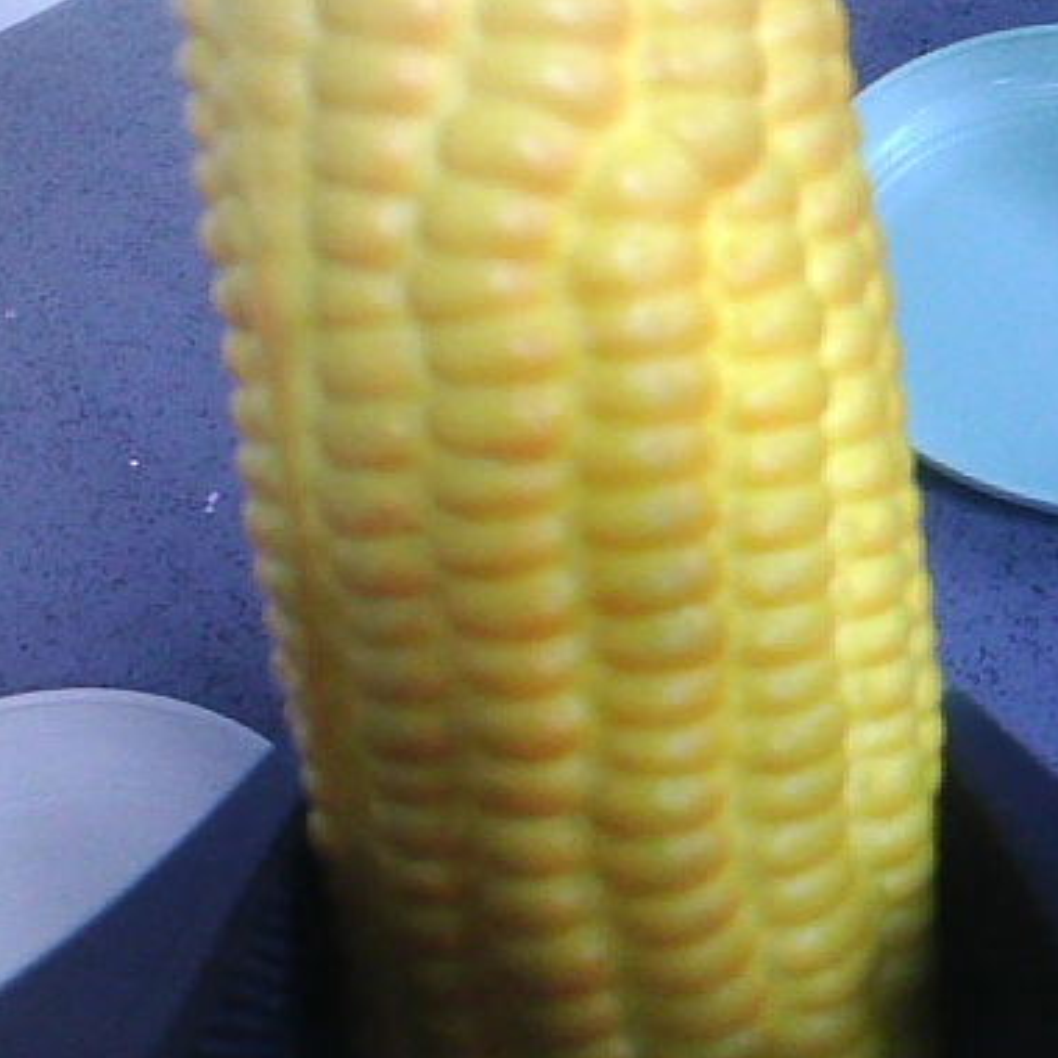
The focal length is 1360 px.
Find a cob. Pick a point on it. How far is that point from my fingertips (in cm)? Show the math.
Where the fingertips would meet: at (627, 788), depth ≈ 12.0 cm
Cob: at (583, 477), depth ≈ 8.2 cm
Forward = object depth - fingertip depth = 8.2 - 12.0 = -3.8 cm
Right of the fingertips ≈ -0.3 cm
Down from the fingertips ≈ -2.8 cm
Total distance = √(forward² + right² + down²) = √((-3.8)² + (-0.3)² + (-2.8)²) = 4.7 cm
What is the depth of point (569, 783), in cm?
8.5
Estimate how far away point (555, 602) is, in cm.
8.3
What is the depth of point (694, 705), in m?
0.085
